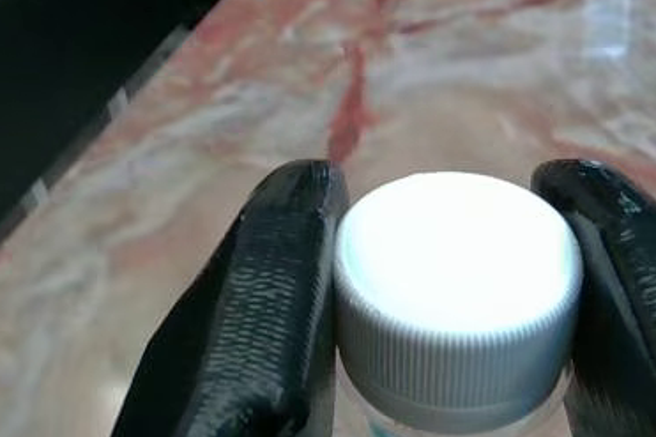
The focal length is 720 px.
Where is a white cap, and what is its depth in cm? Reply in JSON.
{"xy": [457, 269], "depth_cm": 7.8}
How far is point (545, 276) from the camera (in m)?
0.076
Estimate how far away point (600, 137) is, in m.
0.347
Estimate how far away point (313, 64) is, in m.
0.461
